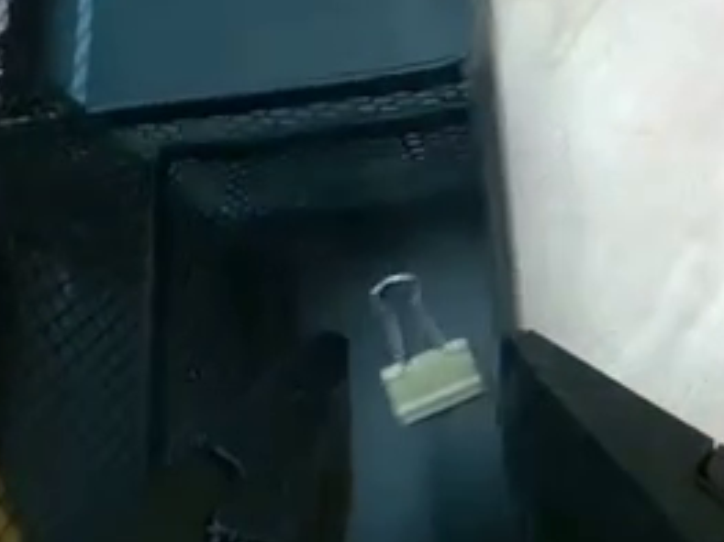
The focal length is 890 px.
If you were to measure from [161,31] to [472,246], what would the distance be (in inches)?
3.31

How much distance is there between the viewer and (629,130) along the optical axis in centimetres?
16.5

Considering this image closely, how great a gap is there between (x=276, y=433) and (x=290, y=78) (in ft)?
0.379

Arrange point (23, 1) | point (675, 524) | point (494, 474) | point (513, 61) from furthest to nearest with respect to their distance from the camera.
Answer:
1. point (23, 1)
2. point (513, 61)
3. point (494, 474)
4. point (675, 524)

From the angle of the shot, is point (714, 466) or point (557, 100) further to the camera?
point (557, 100)

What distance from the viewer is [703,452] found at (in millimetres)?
75

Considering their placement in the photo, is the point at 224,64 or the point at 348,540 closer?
the point at 348,540

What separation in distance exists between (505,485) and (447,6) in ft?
0.300

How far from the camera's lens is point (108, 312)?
16.8 cm

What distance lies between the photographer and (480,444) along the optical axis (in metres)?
0.154

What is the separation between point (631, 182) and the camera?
16.2 centimetres

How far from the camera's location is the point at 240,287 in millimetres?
165

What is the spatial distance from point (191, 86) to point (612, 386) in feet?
0.406

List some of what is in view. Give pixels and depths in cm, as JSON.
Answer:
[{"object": "binder clip", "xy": [428, 378], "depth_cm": 15.7}]

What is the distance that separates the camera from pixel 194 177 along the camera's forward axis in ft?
0.484

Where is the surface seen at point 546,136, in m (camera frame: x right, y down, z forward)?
(0.034, -0.025, 0.168)

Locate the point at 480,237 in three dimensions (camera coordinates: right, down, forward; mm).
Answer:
(21, -6, 162)

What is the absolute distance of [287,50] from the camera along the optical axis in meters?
0.182
